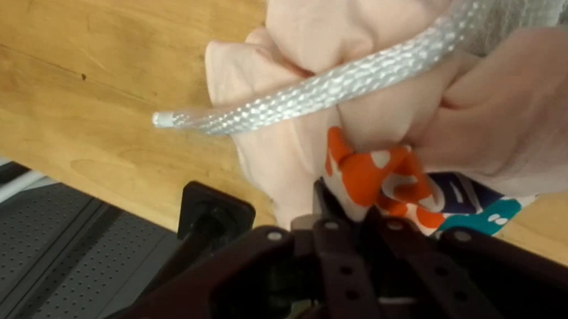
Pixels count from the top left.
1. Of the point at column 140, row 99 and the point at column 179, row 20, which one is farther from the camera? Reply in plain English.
It's the point at column 140, row 99.
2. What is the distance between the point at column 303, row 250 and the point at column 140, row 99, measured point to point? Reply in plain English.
About 0.306 meters, straight-line.
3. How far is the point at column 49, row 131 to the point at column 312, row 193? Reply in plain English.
Estimated: 0.385 meters.
